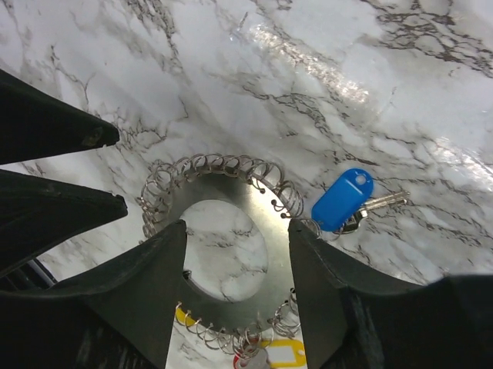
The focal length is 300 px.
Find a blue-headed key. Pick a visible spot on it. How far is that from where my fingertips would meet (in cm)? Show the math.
Where the fingertips would meet: at (236, 226), depth ~ 14.9 cm
Blue-headed key: at (351, 190), depth ~ 19.4 cm
Forward = object depth - fingertip depth = 19.4 - 14.9 = 4.5 cm
Right of the fingertips ~ 7.2 cm
Down from the fingertips ~ -1.7 cm
Distance = sqrt(forward**2 + right**2 + down**2) = sqrt(4.5**2 + 7.2**2 + (-1.7)**2) = 8.7 cm
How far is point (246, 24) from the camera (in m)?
0.204
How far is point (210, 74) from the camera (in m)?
0.221
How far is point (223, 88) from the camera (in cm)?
21.9
